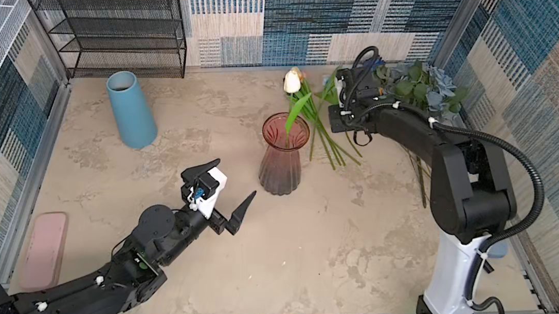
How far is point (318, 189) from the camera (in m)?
0.976
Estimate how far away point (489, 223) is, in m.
0.542
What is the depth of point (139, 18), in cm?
112.4
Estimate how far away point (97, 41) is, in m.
1.180
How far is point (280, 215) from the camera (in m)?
0.945
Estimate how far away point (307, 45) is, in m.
1.232
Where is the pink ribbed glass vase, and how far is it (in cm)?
(281, 175), 102.2 cm
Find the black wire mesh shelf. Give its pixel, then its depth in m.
(104, 18), 1.124 m
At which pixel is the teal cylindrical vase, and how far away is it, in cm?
(134, 122), 97.4 cm
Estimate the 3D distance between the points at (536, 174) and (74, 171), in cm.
95.7
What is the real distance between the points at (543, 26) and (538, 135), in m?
0.239
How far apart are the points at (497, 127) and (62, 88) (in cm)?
126.7
